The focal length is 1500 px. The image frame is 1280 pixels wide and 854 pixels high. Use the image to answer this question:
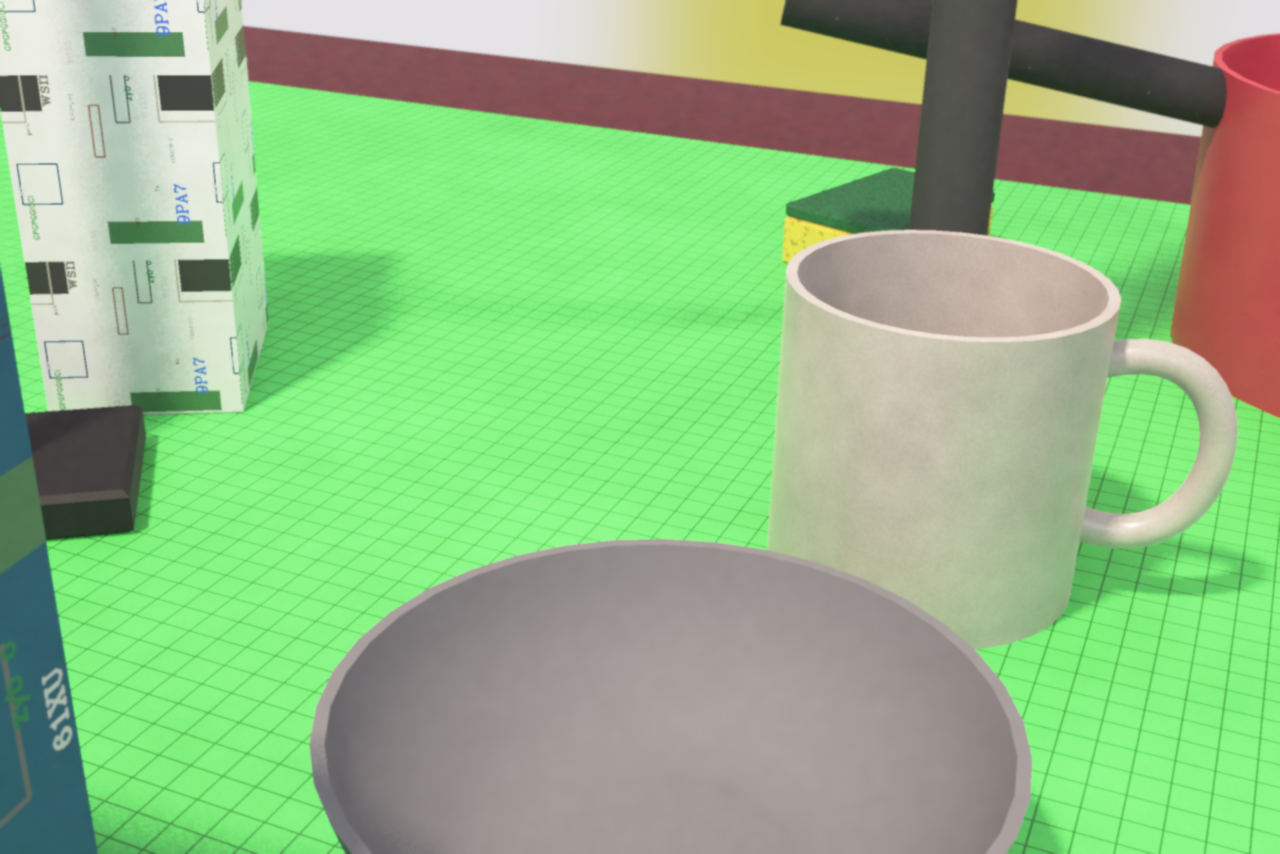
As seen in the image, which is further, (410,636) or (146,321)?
(146,321)

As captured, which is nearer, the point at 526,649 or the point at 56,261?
the point at 526,649

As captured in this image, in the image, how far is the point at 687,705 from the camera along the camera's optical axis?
367mm

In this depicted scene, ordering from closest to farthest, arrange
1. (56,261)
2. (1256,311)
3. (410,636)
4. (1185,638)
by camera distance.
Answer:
(410,636) < (1185,638) < (56,261) < (1256,311)

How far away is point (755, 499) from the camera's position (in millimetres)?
488

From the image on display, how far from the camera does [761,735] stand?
0.360 m

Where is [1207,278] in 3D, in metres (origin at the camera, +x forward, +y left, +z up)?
(0.582, -0.220, 0.058)

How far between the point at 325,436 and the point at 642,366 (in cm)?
13.1

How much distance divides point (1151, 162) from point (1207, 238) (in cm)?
398.1

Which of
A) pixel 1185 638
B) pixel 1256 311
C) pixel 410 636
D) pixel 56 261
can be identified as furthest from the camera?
pixel 1256 311

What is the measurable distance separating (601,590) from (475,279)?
324mm

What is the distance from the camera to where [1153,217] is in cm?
78.5

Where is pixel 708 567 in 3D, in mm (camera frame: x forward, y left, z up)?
(374, -17, -35)

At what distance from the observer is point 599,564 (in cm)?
37.2

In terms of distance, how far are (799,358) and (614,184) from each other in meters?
0.430

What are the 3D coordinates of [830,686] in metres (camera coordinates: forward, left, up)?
(0.359, -0.046, -0.062)

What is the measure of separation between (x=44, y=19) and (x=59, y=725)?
315 mm

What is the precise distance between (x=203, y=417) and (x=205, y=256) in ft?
0.196

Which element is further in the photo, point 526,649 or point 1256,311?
point 1256,311

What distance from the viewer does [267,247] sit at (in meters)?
0.706

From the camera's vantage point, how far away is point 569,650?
0.369 metres

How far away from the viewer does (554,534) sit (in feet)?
1.522

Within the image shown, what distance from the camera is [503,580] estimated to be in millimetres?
363
